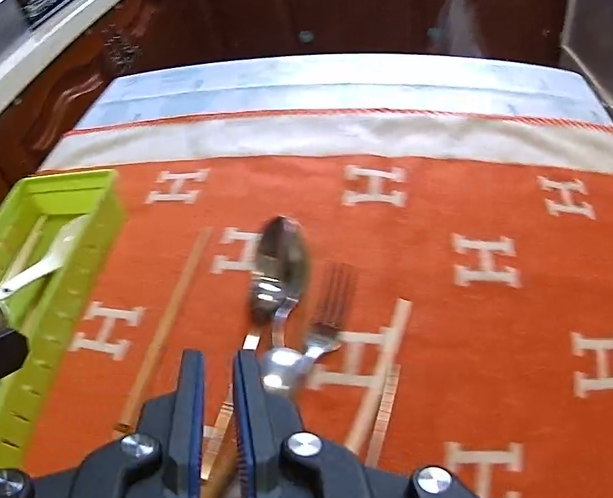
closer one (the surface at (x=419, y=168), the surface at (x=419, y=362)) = The surface at (x=419, y=362)
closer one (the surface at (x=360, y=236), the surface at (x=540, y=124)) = The surface at (x=360, y=236)
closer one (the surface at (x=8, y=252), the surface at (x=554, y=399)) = The surface at (x=554, y=399)
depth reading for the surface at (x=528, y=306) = 26.0 centimeters
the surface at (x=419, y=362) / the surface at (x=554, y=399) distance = 9.4 centimeters
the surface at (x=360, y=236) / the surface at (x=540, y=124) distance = 24.7 centimeters
